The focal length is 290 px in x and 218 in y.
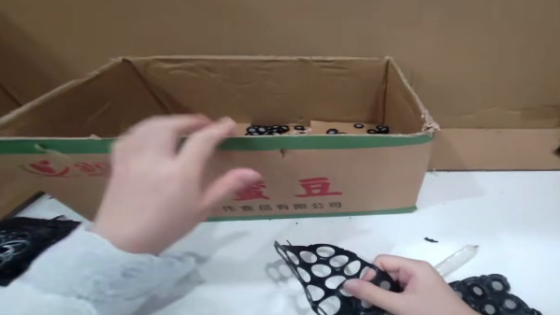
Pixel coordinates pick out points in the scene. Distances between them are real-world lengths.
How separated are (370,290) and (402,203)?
0.575ft

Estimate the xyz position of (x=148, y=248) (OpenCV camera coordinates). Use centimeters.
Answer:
(-8.7, 8.5, 23.7)

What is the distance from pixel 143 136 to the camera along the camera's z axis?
0.26 m

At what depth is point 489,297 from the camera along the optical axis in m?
0.22

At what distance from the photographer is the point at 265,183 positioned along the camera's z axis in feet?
1.10

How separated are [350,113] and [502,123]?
30.9 cm

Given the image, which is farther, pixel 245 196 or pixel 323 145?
pixel 245 196

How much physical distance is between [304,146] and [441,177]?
265 millimetres

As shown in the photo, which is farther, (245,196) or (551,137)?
(551,137)

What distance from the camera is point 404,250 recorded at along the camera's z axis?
30.0cm

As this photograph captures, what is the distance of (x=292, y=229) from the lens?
0.38m

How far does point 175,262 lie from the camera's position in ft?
0.79

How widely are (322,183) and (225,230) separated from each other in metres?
0.16

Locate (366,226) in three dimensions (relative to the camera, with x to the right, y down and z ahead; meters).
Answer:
(0.105, 0.114, 0.347)

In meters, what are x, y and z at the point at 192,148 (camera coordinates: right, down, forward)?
(-0.058, -0.007, 0.246)

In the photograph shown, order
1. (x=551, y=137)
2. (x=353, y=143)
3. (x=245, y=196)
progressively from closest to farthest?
(x=353, y=143) → (x=245, y=196) → (x=551, y=137)

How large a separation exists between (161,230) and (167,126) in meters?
0.10

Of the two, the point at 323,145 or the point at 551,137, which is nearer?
the point at 323,145

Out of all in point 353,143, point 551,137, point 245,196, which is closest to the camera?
point 353,143

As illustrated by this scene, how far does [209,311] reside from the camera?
0.965 feet

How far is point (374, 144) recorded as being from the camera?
0.26 metres

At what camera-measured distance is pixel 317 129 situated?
0.57 meters

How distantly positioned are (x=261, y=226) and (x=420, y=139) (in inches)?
9.79
